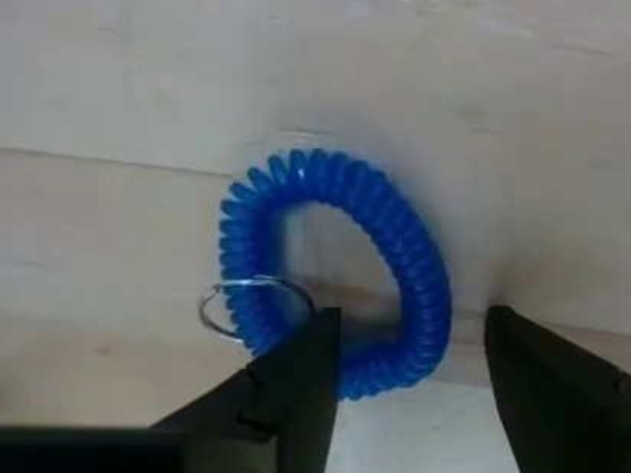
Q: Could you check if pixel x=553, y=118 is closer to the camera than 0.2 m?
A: yes
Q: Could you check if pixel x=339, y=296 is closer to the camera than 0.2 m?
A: yes
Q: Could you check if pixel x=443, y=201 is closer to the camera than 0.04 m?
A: no
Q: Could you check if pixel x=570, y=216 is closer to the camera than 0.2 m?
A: yes
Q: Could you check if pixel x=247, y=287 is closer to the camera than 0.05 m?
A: no
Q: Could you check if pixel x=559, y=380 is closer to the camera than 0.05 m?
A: no
